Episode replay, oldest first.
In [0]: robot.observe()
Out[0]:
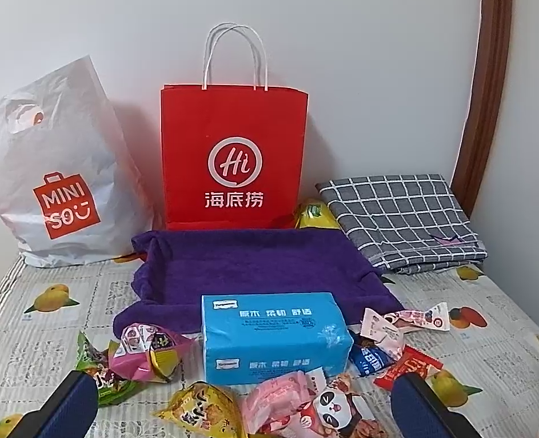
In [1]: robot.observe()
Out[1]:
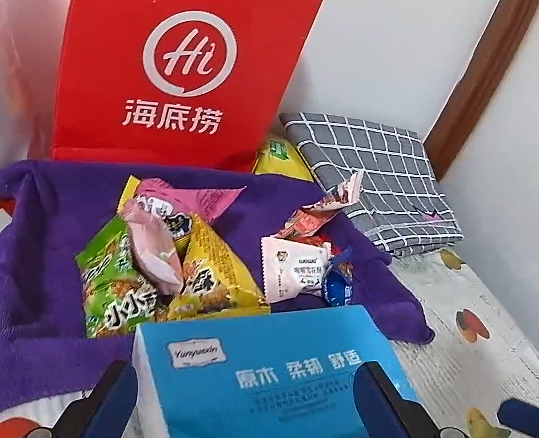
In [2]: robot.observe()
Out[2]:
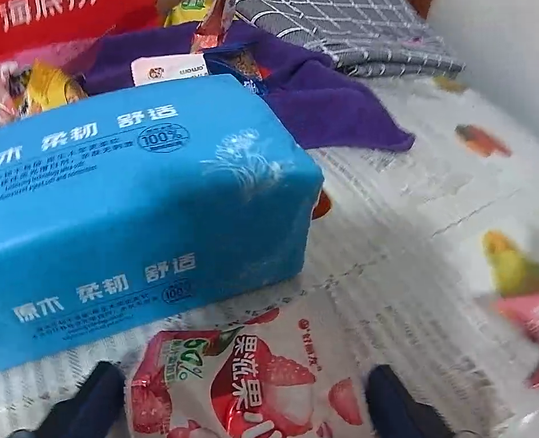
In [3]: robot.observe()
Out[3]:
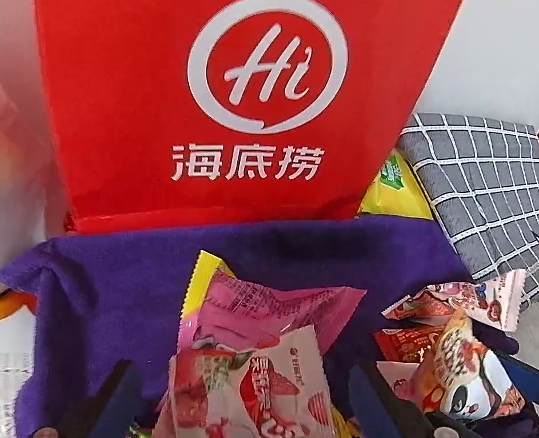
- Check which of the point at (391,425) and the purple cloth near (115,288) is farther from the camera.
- the purple cloth near (115,288)
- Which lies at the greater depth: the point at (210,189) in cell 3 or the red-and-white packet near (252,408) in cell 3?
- the point at (210,189) in cell 3
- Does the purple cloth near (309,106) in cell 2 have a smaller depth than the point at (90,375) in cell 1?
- no
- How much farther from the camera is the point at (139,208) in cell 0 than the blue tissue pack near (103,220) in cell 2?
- 454 millimeters
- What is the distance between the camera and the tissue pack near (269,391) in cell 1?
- ~149 millimeters
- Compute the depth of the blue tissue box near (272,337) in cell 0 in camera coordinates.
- ~332 millimeters
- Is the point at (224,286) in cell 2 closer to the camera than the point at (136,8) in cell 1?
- yes
